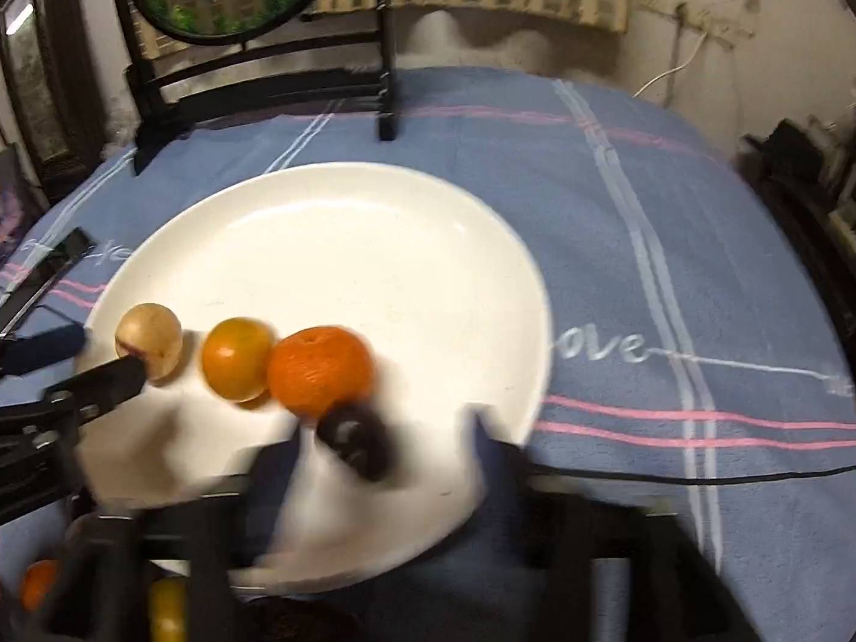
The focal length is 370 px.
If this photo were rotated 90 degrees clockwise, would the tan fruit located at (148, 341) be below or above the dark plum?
above
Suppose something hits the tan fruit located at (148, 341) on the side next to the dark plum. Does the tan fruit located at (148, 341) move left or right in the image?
left
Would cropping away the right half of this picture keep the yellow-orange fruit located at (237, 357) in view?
yes
